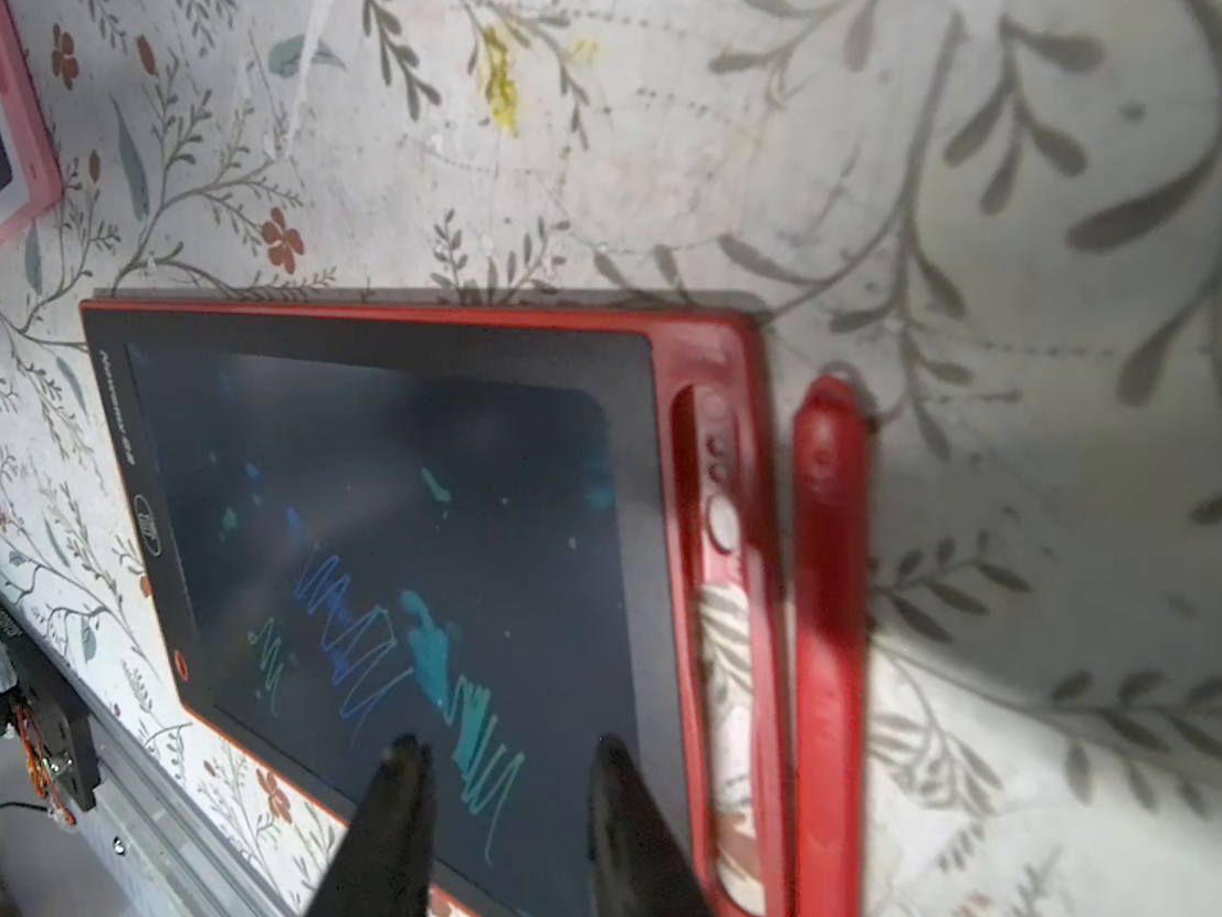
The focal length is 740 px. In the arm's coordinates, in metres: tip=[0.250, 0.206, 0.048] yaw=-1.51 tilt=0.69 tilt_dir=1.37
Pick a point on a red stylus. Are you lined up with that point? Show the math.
Red stylus: at (830, 454)
Spot straight below the gripper: (656, 633)
Error right in the picture ≈ 0.023 m
Error up in the picture ≈ 0.037 m
Picture right, in the arm's axes = (cos(yaw), sin(yaw)) = (cos(-1.51), sin(-1.51)) = (0.061, -0.998)
Picture up, in the arm's axes = (-sin(yaw), cos(yaw)) = (0.998, 0.061)
Move = error right × picture right + error up × picture up = 0.023 × (0.061, -0.998) + 0.037 × (0.998, 0.061) = (0.038, -0.021) m
Goal = tip + move = (0.250, 0.206) + (0.038, -0.021) = (0.288, 0.185) m
Distance to move = √(0.038² + (-0.021)²) = 0.043 m
Lined up (within 0.02 m)? 0.043 ≥ 0.02, so no
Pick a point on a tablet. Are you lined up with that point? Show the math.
Tablet: at (440, 504)
Spot straight below the gripper: (656, 633)
Error right in the picture ≈ -0.050 m
Error up in the picture ≈ 0.006 m
Picture right, in the arm's axes = (cos(yaw), sin(yaw)) = (cos(-1.51), sin(-1.51)) = (0.061, -0.998)
Picture up, in the arm's axes = (-sin(yaw), cos(yaw)) = (0.998, 0.061)
Move = error right × picture right + error up × picture up = -0.050 × (0.061, -0.998) + 0.006 × (0.998, 0.061) = (0.003, 0.050) m
Goal = tip + move = (0.250, 0.206) + (0.003, 0.050) = (0.253, 0.256) m
Distance to move = √(0.003² + 0.050²) = 0.050 m
Lined up (within 0.02 m)? 0.050 ≥ 0.02, so no
